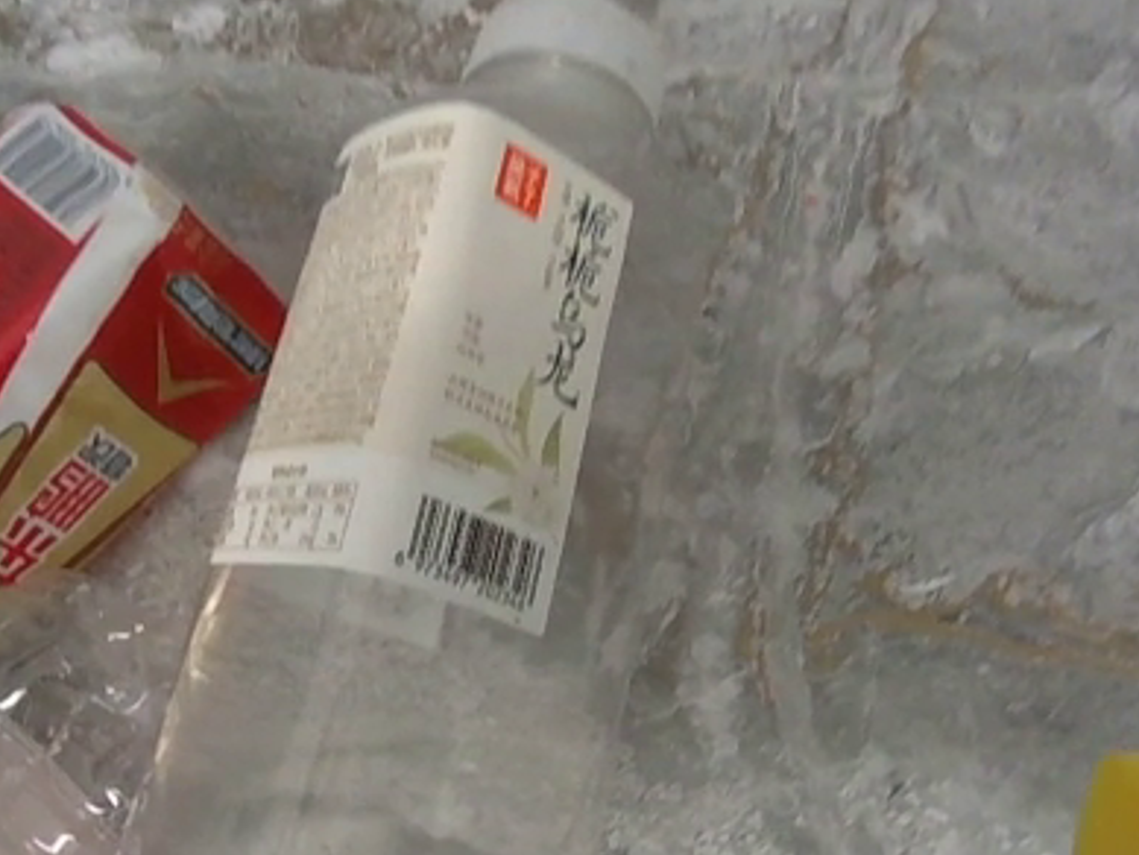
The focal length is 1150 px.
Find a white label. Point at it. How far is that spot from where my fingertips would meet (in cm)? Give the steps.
Where the fingertips would meet: pixel (523, 820), depth: about 9.3 cm
White label: pixel (420, 431), depth: about 17.1 cm
Forward = object depth - fingertip depth = 17.1 - 9.3 = 7.8 cm
Right of the fingertips: about -1.4 cm
Down from the fingertips: about -2.9 cm
Total distance = sqrt(forward^2 + right^2 + down^2) = sqrt(7.8^2 + (-1.4)^2 + (-2.9)^2) = 8.4 cm
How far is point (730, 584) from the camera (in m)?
0.225
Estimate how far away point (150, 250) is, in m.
0.218
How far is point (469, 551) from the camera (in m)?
0.172
